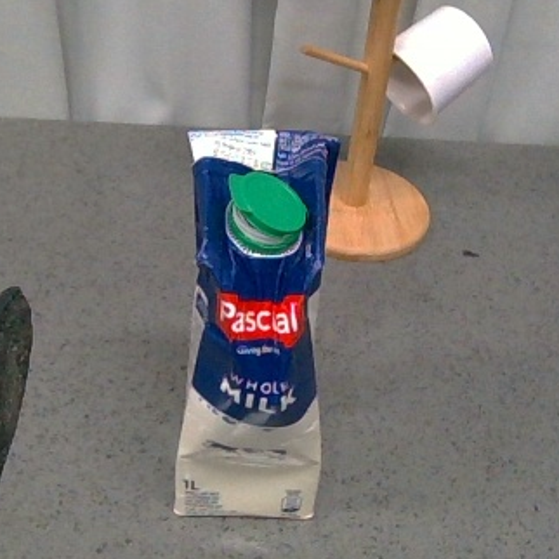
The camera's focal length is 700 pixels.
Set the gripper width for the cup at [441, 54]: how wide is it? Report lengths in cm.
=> 6.1
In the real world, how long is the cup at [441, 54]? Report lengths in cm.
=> 8.8
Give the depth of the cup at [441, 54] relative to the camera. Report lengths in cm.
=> 51.2
